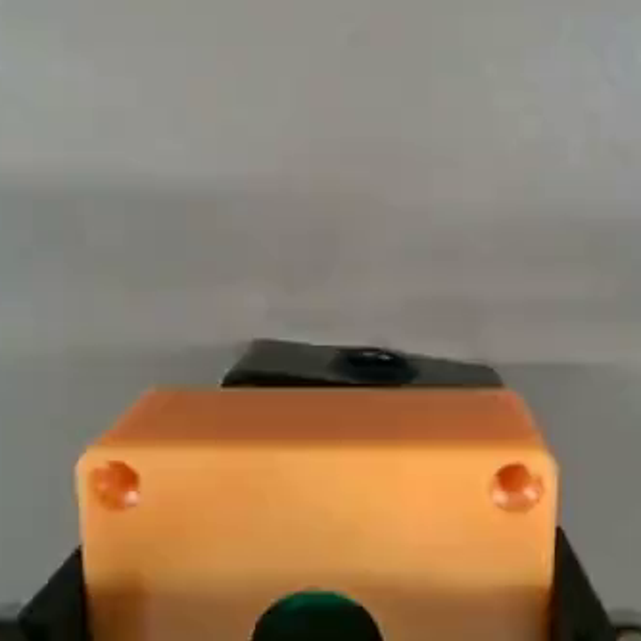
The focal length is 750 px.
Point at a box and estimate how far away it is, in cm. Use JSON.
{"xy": [319, 599], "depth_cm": 11.9}
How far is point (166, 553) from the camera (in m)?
0.117
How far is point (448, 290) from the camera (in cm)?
19.9
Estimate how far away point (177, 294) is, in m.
0.200
